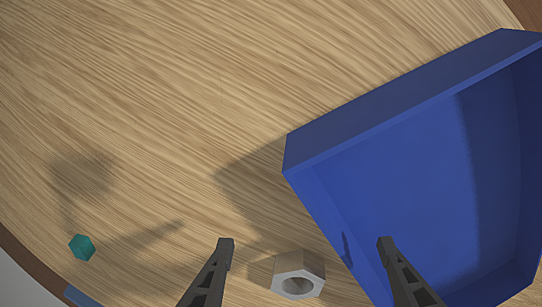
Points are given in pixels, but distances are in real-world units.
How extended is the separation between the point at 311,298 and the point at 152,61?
0.763 feet

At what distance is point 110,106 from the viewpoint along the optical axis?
150 millimetres

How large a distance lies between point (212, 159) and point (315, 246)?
0.099 meters

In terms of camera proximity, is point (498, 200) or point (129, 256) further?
point (129, 256)

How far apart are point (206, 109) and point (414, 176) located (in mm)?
134

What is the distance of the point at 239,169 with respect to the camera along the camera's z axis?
15.9cm

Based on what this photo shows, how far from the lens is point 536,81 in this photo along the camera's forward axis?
0.084 metres

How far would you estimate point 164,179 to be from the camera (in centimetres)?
16.9

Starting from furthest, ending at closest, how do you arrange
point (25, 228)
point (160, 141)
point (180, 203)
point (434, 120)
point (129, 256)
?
point (25, 228), point (129, 256), point (180, 203), point (160, 141), point (434, 120)

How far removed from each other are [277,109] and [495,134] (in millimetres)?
146

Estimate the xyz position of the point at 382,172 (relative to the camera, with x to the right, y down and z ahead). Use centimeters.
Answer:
(6.7, 1.1, 14.6)

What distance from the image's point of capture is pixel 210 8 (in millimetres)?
119

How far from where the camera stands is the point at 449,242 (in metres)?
0.167

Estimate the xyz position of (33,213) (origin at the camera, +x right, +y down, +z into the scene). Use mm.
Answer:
(-306, 75, 226)

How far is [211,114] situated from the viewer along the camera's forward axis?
0.475 ft

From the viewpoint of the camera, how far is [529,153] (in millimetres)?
113

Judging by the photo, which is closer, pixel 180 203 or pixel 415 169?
pixel 415 169
